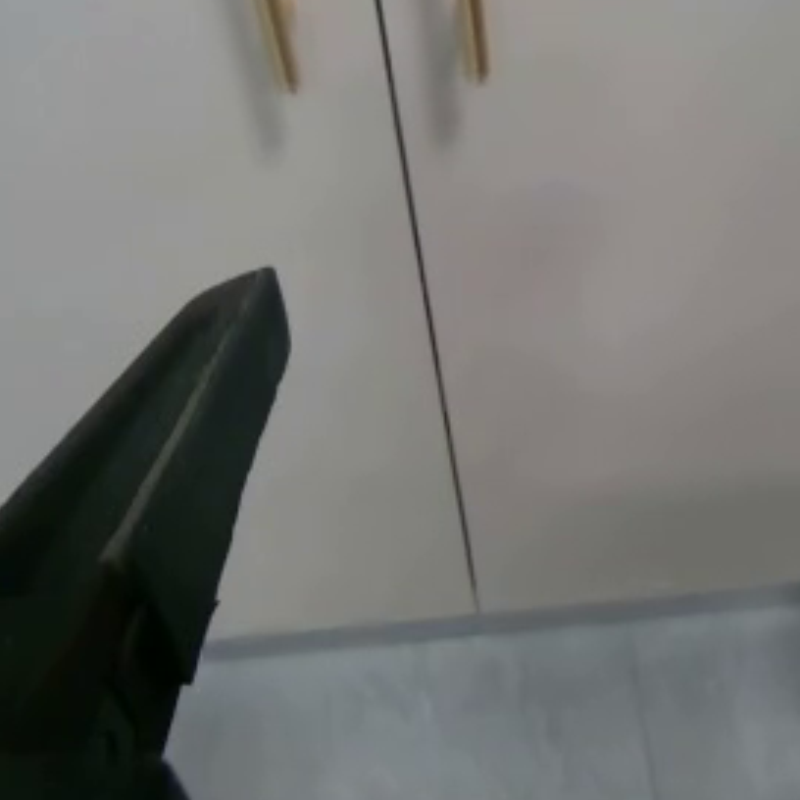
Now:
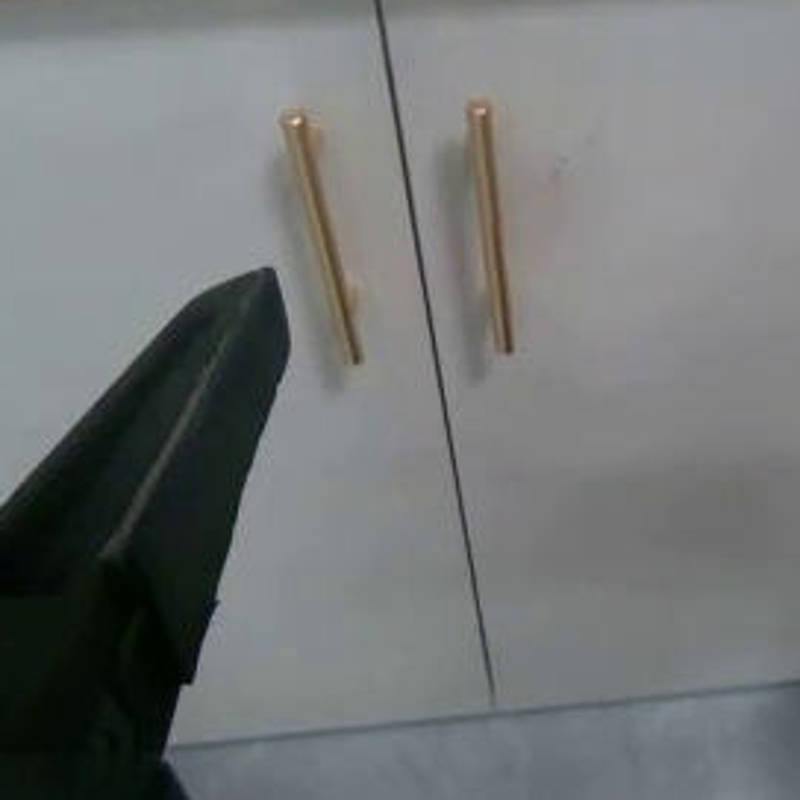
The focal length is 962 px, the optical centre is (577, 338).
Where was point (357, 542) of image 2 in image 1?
[308, 373]
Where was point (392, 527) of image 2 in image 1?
[349, 353]
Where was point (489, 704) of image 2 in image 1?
[471, 604]
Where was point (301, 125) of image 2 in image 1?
out of view
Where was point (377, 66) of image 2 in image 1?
out of view
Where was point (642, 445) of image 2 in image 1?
[647, 246]
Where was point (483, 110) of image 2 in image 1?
out of view
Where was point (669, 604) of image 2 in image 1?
[677, 474]
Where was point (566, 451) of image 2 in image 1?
[555, 250]
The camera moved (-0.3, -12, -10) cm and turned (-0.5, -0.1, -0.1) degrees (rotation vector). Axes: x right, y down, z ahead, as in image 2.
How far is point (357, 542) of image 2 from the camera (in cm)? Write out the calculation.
In image 1: (308, 373)
Lens distortion: small
With the camera's turn undone = (308, 373) rotated by (0.5, 0.1, 0.1) degrees = (310, 364)
Parallax in y = 364 - 542 = -178 px
Pixels from centre = 364 - 338 = 26 px
Depth = (focal length × move down - pixels from centre × move ahead) / parallax = (962 × (-12) - 26 × (-10)) / (-178) = (-11544 - (-260)) / (-178) = -11284 / (-178) = 63.4 cm
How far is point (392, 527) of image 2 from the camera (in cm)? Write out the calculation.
In image 1: (349, 353)
Lens distortion: small
With the camera's turn undone = (349, 353) rotated by (0.5, 0.1, 0.1) degrees = (351, 344)
Parallax in y = 344 - 527 = -183 px
Pixels from centre = 344 - 338 = 6 px
Depth = (focal length × move down - pixels from centre × move ahead) / parallax = (962 × (-12) - 6 × (-10)) / (-183) = (-11544 - (-60)) / (-183) = -11484 / (-183) = 62.8 cm
